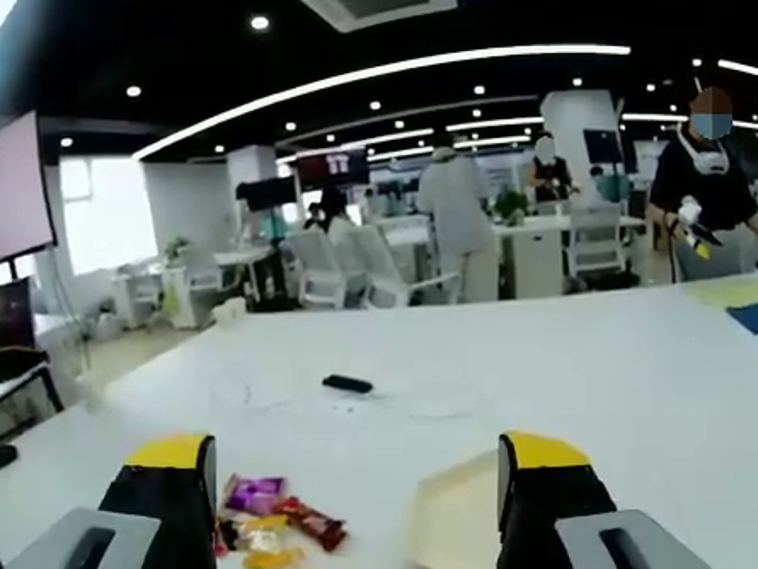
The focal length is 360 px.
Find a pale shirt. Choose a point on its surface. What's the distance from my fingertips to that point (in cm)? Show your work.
Where the fingertips would meet: at (387, 418), depth: about 12.8 cm
Pale shirt: at (455, 189), depth: about 224.1 cm
Ahead = object depth - fingertip depth = 224.1 - 12.8 = 211.3 cm
Right of the fingertips: about 62.6 cm
Down from the fingertips: about -58.1 cm
Total distance = sqrt(ahead^2 + right^2 + down^2) = sqrt(211.3^2 + 62.6^2 + (-58.1)^2) = 227.9 cm
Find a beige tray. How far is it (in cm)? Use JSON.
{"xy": [455, 511], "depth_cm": 33.9}
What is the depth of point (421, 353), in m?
0.81
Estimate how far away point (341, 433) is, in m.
0.55
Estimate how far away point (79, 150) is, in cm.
389.7
